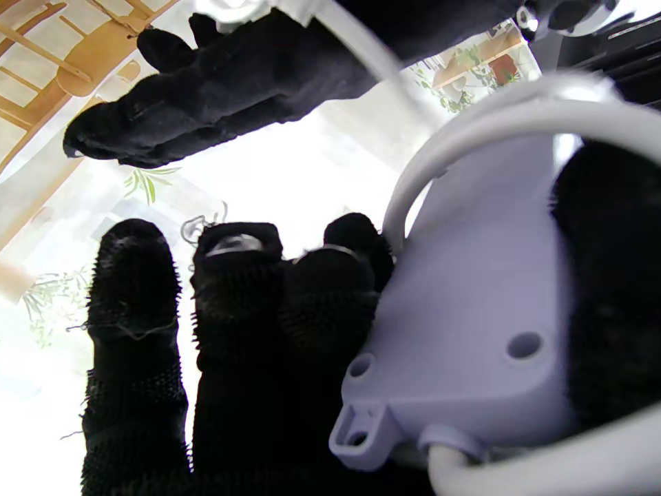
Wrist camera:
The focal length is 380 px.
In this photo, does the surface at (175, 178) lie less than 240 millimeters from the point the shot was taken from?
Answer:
Nope
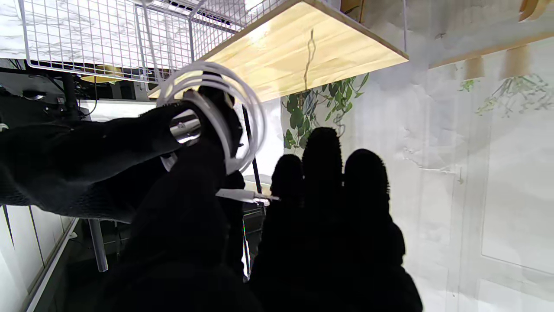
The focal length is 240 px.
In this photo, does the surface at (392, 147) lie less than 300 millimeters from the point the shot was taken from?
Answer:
Nope
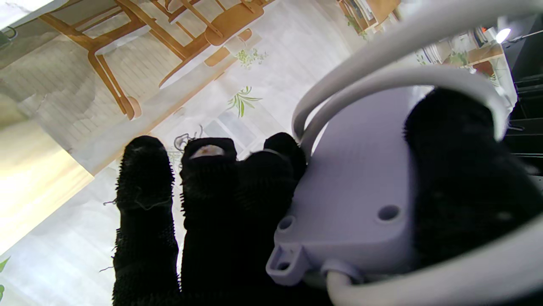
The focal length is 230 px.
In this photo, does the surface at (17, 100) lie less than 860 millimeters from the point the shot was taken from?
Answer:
Yep
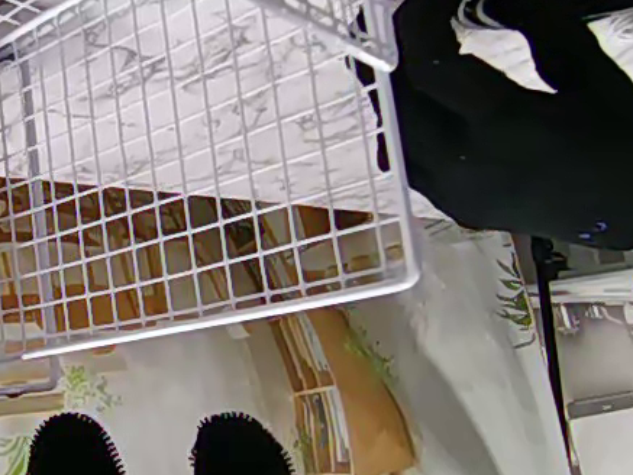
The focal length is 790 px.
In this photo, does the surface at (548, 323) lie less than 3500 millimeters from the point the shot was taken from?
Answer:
Yep
